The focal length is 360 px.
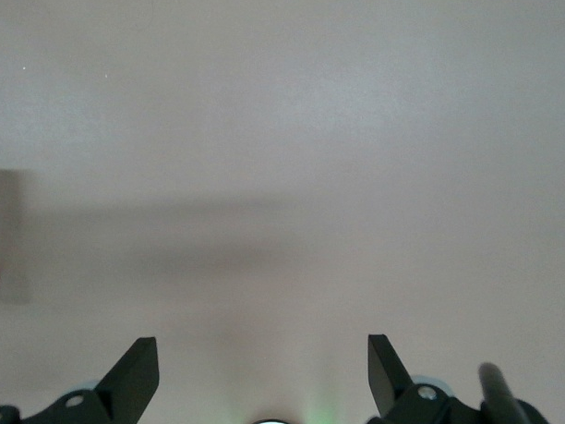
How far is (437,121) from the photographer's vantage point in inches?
23.44

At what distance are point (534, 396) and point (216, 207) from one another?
71.4cm

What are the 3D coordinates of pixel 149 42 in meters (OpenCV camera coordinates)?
(-0.219, -0.278, 0.585)

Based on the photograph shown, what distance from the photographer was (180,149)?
617mm

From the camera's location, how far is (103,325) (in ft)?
2.25

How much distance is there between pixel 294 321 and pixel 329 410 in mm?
206

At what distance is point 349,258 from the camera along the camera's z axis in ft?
2.12

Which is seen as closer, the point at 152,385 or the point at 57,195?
the point at 152,385

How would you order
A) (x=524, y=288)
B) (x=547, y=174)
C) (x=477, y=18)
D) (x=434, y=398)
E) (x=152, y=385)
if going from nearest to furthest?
1. (x=434, y=398)
2. (x=152, y=385)
3. (x=477, y=18)
4. (x=547, y=174)
5. (x=524, y=288)

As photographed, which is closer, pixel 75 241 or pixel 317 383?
pixel 75 241

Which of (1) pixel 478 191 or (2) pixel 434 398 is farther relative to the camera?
(1) pixel 478 191

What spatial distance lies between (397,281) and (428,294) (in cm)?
6.4

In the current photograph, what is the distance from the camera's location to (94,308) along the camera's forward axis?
0.68 m

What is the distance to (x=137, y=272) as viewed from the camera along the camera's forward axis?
0.66 metres

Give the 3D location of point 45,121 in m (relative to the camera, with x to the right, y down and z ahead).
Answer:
(-0.407, -0.156, 0.613)

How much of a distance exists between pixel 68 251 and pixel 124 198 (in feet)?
0.50

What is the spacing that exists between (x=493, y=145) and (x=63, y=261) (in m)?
0.80

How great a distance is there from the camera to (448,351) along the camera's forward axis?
67.4 centimetres

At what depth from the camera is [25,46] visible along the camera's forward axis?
593mm

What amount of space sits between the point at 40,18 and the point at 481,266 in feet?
2.84

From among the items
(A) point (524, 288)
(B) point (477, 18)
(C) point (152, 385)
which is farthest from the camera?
(A) point (524, 288)

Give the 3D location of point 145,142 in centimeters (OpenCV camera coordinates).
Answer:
(-23.6, -11.9, 61.6)

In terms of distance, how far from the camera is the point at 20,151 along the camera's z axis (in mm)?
624
